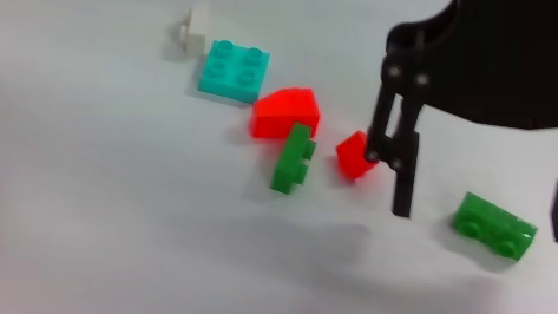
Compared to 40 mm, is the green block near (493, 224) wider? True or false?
false
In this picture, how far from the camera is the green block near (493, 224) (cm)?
30.6 cm
